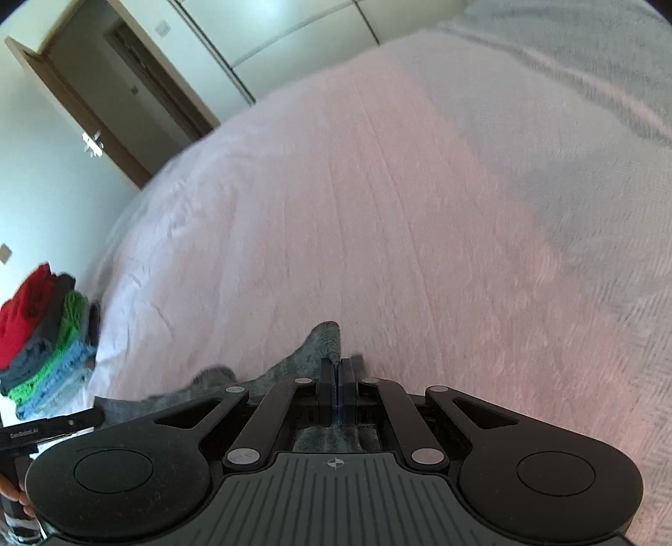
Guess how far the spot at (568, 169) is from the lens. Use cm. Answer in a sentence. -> The spot at (568, 169) is at a depth of 21.5 centimeters.
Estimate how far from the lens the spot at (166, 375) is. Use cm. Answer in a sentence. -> The spot at (166, 375) sits 31.7 centimeters from the camera.
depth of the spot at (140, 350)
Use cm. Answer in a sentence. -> The spot at (140, 350) appears at a camera distance of 38.1 centimeters.
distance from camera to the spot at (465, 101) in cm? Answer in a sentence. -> The z-distance from the camera to the spot at (465, 101) is 34.7 centimeters.
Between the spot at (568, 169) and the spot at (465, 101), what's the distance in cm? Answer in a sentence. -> The distance of the spot at (568, 169) from the spot at (465, 101) is about 20.3 centimeters.
